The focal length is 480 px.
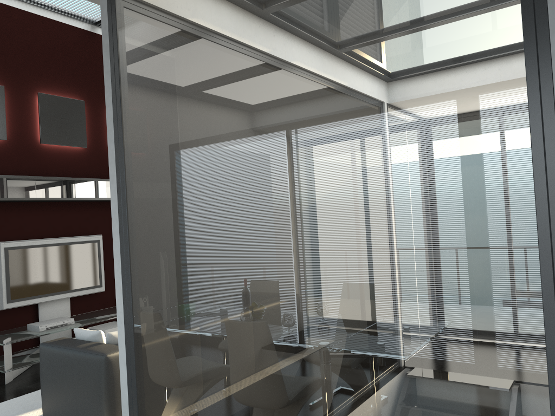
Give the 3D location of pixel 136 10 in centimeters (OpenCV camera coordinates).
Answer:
(-62, -87, 211)

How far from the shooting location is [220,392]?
186 centimetres

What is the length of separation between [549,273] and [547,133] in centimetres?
35

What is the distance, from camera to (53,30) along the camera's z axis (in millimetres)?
6620

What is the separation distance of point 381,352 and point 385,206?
450 millimetres

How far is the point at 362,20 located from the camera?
1.50 metres

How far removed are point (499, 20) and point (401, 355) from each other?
0.98 meters

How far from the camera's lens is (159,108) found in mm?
2032

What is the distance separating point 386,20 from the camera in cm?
145

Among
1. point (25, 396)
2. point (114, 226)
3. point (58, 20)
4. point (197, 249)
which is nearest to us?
point (197, 249)

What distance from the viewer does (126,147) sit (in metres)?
2.16

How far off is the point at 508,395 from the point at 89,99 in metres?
6.95

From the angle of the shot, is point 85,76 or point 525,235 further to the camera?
point 85,76

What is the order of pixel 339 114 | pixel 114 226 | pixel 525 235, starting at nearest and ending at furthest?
1. pixel 525 235
2. pixel 339 114
3. pixel 114 226

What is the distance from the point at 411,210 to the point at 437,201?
0.08 meters

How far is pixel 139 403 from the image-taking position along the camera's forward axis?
2141 millimetres

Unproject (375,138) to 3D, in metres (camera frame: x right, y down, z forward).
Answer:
(0.30, -0.21, 1.48)

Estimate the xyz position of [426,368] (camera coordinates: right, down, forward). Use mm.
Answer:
(435, 468, 1399)

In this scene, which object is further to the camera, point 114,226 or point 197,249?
point 114,226

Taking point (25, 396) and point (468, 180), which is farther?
point (25, 396)

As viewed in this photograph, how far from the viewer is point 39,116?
6.32 m

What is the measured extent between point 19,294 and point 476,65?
5996mm

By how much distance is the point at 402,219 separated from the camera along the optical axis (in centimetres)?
143
